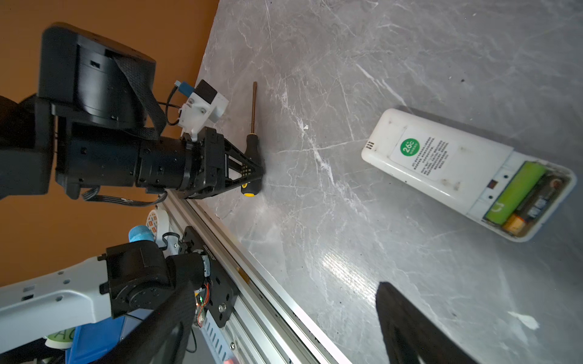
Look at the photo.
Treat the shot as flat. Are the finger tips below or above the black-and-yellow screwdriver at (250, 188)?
below
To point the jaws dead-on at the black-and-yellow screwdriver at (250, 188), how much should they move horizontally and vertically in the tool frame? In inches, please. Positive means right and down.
-1.9, 2.6
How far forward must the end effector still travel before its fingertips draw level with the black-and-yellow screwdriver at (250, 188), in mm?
205
